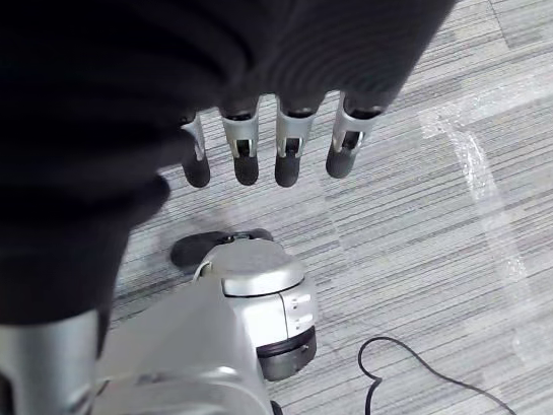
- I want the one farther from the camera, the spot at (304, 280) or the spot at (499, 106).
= spot at (499, 106)
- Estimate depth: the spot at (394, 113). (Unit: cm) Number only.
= 62.7
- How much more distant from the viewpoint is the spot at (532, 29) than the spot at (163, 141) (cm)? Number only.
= 60.8
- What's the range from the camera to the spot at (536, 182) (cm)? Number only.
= 65.5
